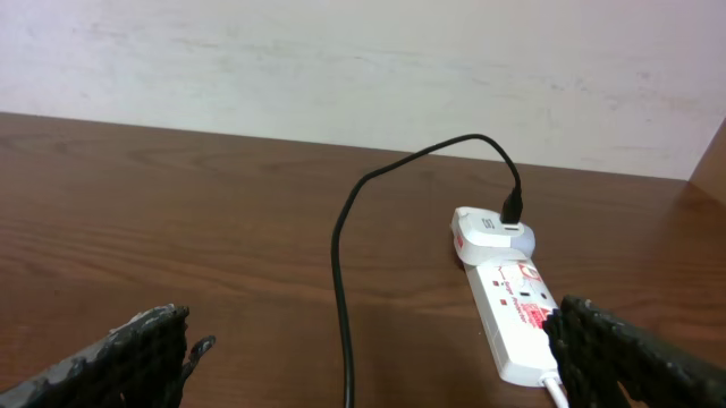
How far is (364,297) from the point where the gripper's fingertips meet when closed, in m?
0.240

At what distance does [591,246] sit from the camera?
0.429 metres

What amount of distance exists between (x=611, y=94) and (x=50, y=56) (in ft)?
2.857

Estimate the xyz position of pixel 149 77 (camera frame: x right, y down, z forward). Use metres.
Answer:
(-0.331, -0.196, 0.575)

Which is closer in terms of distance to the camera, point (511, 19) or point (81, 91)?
point (511, 19)

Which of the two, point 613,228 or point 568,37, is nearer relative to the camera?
point 613,228

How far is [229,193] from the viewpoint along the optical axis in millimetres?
460

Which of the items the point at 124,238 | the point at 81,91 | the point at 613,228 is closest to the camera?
the point at 124,238

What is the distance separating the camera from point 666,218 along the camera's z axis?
498mm

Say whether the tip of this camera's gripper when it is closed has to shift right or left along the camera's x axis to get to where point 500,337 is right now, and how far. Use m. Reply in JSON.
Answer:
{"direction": "right", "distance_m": 0.108}

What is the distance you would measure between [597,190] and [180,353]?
0.614 meters

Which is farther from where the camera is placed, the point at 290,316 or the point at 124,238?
the point at 124,238

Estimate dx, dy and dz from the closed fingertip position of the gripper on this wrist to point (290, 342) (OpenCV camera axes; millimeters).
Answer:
(-53, 73, 188)

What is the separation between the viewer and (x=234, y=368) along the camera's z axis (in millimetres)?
260

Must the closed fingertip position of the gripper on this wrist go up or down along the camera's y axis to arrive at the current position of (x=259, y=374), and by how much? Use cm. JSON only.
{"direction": "down", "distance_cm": 8.7}

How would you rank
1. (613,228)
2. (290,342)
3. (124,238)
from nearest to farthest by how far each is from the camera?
(290,342), (124,238), (613,228)

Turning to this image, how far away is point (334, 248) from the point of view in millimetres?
383

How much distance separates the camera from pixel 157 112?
0.603 meters

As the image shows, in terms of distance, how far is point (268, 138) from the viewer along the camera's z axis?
2.035 ft

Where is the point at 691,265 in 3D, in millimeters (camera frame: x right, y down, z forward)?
(376, 72, 413)

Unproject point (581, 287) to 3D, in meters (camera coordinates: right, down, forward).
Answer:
(0.222, 0.085, 0.365)

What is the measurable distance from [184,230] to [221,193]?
82mm

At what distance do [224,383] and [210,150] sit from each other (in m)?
0.396

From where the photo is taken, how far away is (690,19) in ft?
1.675

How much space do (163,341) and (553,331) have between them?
95 millimetres

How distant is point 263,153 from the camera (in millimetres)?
566

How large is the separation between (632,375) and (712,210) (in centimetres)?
65.7
